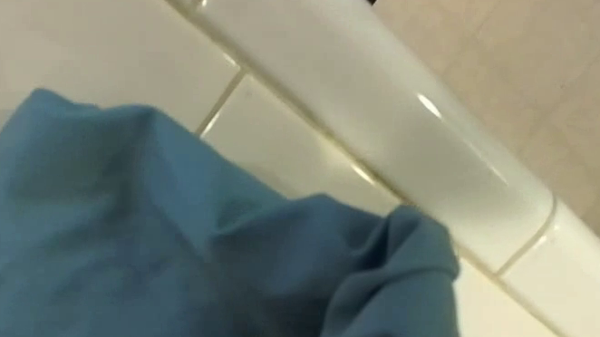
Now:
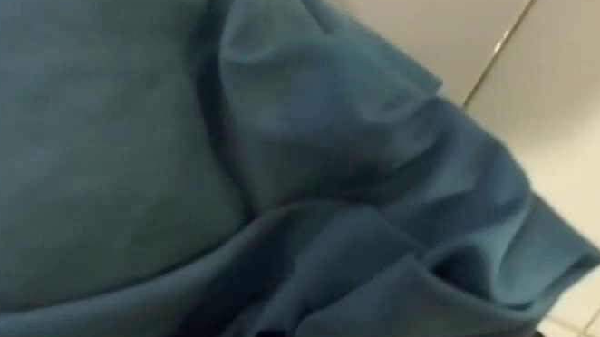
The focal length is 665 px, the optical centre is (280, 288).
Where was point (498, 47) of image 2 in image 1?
hidden
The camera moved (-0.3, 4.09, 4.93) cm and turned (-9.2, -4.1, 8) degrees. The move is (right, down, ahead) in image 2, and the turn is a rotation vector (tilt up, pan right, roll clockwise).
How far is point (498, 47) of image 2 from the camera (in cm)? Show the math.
In image 1: hidden, so can't triangulate
Depth by eye ≈ 21.5 cm
